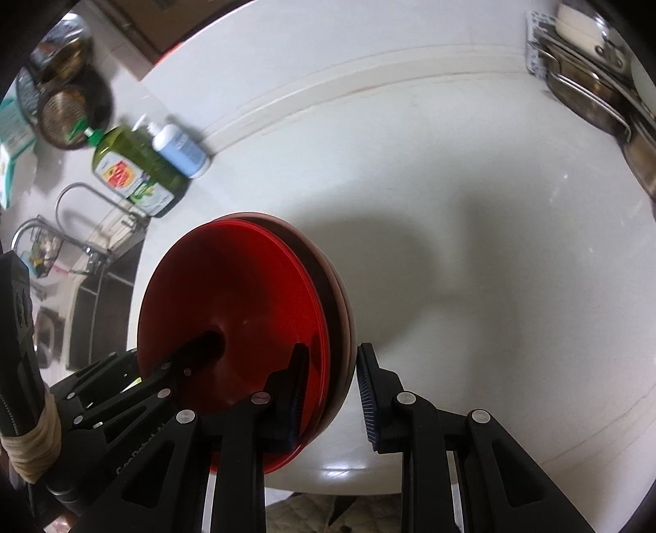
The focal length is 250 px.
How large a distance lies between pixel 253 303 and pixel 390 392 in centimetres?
10.2

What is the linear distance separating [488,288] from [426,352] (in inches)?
3.13

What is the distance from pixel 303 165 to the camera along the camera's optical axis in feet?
1.059

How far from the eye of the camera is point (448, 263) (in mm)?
212

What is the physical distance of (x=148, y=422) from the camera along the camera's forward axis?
67 mm

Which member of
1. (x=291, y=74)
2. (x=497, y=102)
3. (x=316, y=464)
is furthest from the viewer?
(x=291, y=74)

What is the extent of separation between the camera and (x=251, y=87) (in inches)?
13.14

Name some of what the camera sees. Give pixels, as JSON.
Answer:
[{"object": "faucet", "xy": [94, 252]}]

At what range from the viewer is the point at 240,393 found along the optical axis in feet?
0.466

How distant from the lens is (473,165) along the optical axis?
23.6cm

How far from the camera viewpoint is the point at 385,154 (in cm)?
28.2

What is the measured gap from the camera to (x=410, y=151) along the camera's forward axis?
27.1 cm

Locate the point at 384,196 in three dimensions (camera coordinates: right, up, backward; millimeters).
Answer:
(57, 93, -260)

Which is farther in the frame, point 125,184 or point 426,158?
point 125,184

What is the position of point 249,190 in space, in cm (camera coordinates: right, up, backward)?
(-12.5, 13.6, -34.5)

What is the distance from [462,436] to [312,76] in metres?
0.493

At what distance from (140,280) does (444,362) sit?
516 millimetres

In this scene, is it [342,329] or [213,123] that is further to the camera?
[213,123]
